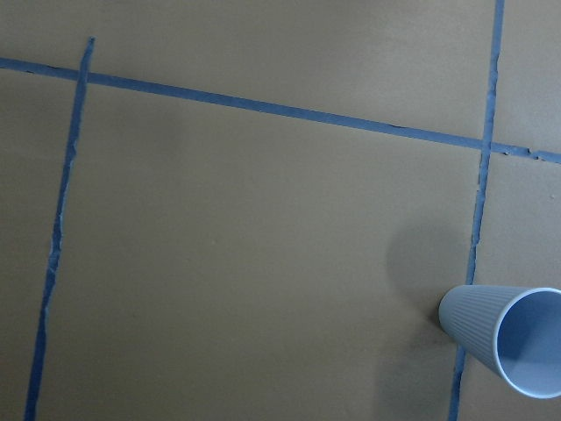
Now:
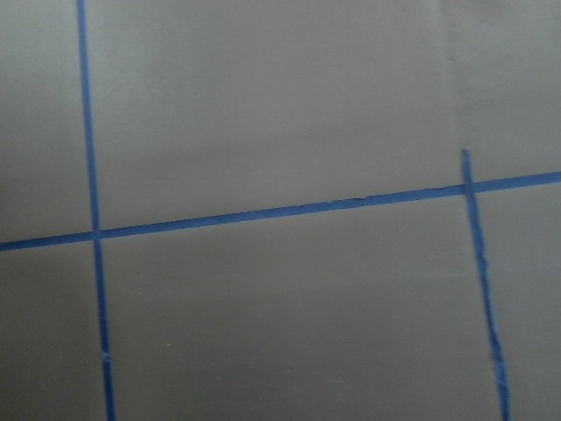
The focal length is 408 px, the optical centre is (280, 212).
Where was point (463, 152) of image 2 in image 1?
[90, 39]
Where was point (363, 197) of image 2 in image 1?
out of view
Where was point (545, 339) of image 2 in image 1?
[106, 238]
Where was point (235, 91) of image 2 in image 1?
out of view
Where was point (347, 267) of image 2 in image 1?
out of view
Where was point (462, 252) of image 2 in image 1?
[55, 136]
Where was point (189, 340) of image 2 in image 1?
out of view
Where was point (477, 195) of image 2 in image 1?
[87, 85]
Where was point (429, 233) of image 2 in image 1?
[29, 109]
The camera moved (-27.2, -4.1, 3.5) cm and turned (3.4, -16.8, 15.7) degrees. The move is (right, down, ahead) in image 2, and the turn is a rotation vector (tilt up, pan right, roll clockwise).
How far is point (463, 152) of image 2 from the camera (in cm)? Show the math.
Match in image 1: (90, 39)
Lens distortion: small
Without the rotation = (90, 39) rotated by (-3.4, 16.8, -15.7) degrees = (191, 117)
Parallax in x = 191 - 463 = -272 px
Pixels from centre = 191 - 280 = -89 px
Depth = (focal length * move right - pixels from centre * move ahead) / parallax = (408 * (-27.2) - (-89) * 3.5) / (-272) = (-11097.6 - (-311.5)) / (-272) = -10786.1 / (-272) = 39.7 cm
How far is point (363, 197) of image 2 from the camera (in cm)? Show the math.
Match in image 1: out of view, so can't triangulate
Depth ~ 41.0 cm
